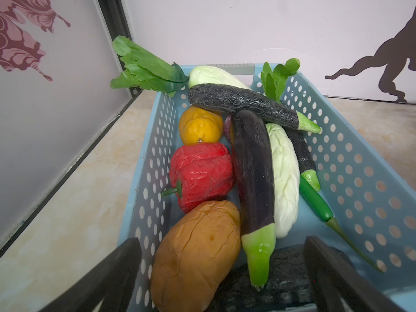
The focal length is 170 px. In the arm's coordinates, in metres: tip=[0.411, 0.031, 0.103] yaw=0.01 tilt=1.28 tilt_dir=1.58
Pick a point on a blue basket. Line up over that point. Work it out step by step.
Blue basket: pixel (359, 189)
Spot straight below the gripper: (217, 269)
Gap right in the picture ≈ 0.139 m
Gap up in the picture ≈ 0.063 m
Picture right, in the arm's axes = (cos(yaw), sin(yaw)) = (cos(0.01), sin(0.01)) = (1.000, 0.010)
Picture up, in the arm's axes = (-sin(yaw), cos(yaw)) = (-0.010, 1.000)
Move = gap right × picture right + gap up × picture up = 0.139 × (1.000, 0.010) + 0.063 × (-0.010, 1.000) = (0.138, 0.064) m
New position = tip + move = (0.411, 0.031) + (0.138, 0.064) = (0.549, 0.095) m
Length of the move = √(0.138² + 0.064²) = 0.152 m
Lined up already (within 0.02 m)? 0.152 ≥ 0.02, so no
